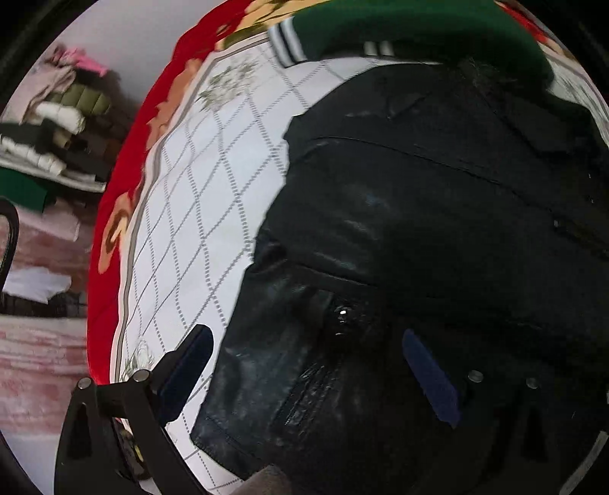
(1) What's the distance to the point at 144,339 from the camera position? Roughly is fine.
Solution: Depth: 24 cm.
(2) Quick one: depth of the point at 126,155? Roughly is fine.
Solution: Somewhere near 36 cm.
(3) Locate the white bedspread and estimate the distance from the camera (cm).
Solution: 213,213, 22 cm
